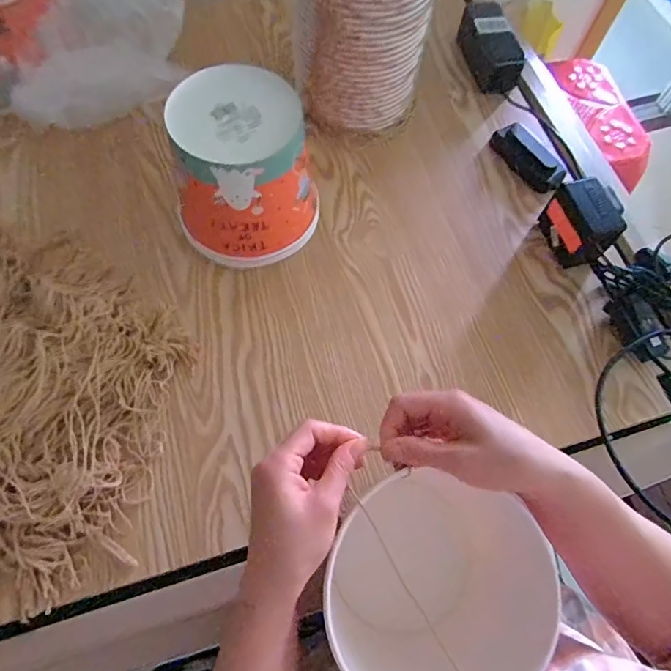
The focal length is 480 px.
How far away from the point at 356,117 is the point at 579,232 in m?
0.311

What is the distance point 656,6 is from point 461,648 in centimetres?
274.1

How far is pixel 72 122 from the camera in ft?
1.932

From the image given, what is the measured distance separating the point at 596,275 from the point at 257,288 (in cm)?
39.5

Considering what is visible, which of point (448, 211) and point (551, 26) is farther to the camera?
point (551, 26)

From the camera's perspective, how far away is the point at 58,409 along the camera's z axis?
437mm

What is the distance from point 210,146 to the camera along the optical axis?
445mm

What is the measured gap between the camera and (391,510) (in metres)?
0.464

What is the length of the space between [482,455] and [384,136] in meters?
0.471

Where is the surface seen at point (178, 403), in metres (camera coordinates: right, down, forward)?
(-0.160, 0.070, 0.484)

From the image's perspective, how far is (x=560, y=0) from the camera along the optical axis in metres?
1.246

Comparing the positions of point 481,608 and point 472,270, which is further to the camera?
point 472,270

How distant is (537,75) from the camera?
28.87 inches

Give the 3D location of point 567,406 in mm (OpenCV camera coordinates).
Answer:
(250, 77, 513)

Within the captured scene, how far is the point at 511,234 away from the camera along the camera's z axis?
1.955 feet

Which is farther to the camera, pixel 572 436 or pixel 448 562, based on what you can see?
pixel 572 436

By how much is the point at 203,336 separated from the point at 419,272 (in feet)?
0.855

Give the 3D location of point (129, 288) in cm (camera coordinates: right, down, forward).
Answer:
(-22.8, -5.1, 52.6)

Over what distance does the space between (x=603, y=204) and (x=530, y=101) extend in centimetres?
26.6

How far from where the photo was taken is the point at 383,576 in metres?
0.440

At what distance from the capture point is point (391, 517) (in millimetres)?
463

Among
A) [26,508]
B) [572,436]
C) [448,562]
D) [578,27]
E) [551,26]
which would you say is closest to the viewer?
[26,508]

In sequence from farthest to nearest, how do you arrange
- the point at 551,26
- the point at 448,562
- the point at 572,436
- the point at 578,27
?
the point at 578,27 > the point at 551,26 > the point at 572,436 > the point at 448,562
